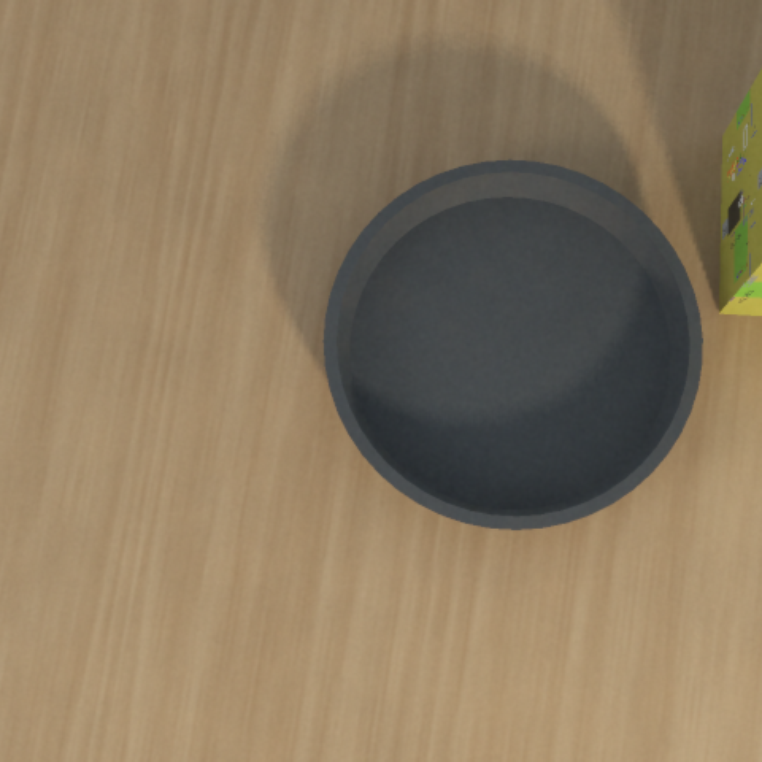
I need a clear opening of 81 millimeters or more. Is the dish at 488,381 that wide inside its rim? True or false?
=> True.
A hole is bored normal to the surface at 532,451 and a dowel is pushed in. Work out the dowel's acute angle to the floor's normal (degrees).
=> 0°.
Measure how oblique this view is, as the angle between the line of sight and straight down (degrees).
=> 11°.
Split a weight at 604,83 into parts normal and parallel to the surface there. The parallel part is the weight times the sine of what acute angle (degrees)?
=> 0°.
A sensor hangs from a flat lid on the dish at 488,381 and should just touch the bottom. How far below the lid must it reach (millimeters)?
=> 16 millimeters.
